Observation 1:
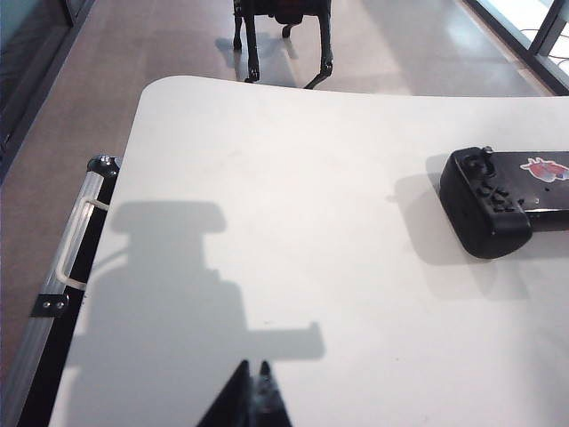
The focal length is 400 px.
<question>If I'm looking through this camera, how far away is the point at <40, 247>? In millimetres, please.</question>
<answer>1131</answer>
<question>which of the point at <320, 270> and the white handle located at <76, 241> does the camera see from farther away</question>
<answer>white handle located at <76, 241></answer>
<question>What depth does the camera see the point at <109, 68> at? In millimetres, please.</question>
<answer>1745</answer>
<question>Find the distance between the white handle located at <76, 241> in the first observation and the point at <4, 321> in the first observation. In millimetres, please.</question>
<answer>642</answer>
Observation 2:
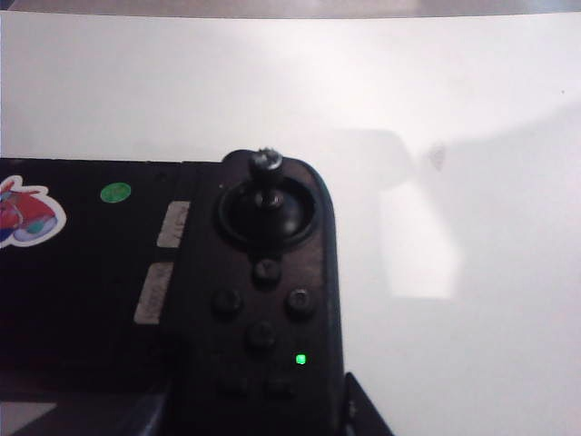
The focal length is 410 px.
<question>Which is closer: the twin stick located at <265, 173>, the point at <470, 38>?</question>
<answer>twin stick located at <265, 173></answer>
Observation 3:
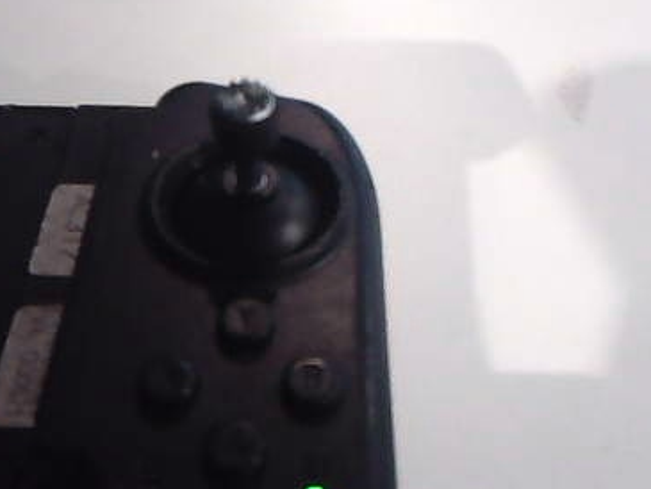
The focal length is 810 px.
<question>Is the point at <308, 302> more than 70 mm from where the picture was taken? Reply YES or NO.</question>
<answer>YES.</answer>
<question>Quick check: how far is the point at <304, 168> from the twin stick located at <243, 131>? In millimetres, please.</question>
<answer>18</answer>
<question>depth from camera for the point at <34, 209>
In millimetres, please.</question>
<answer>133</answer>
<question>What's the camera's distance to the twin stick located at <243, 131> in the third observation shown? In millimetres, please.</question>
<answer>108</answer>
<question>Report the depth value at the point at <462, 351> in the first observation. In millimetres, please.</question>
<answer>285</answer>
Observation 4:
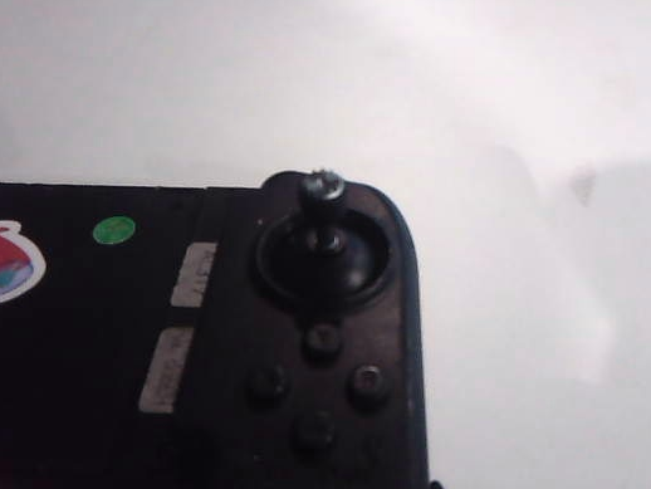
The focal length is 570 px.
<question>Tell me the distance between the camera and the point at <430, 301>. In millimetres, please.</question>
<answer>158</answer>
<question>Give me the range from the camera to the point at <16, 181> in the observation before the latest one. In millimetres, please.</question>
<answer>137</answer>
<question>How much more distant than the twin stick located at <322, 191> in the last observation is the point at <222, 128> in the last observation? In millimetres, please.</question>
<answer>97</answer>
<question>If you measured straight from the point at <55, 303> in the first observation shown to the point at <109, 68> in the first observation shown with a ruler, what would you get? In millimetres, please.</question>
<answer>1536</answer>
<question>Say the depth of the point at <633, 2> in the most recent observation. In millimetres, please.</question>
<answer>239</answer>
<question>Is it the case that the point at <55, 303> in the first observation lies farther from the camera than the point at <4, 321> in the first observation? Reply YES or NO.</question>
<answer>NO.</answer>
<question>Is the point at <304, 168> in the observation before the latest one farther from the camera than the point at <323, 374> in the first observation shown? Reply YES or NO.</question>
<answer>NO.</answer>
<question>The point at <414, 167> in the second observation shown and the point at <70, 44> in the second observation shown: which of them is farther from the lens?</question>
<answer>point at <70, 44> in the second observation shown</answer>
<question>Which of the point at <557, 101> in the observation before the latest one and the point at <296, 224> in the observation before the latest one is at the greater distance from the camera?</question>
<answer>point at <557, 101> in the observation before the latest one</answer>
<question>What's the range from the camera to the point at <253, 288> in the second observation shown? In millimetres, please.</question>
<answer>103</answer>
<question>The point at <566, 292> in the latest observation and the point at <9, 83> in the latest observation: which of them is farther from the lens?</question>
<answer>point at <9, 83> in the latest observation</answer>
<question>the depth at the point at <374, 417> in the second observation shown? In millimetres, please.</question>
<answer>82</answer>
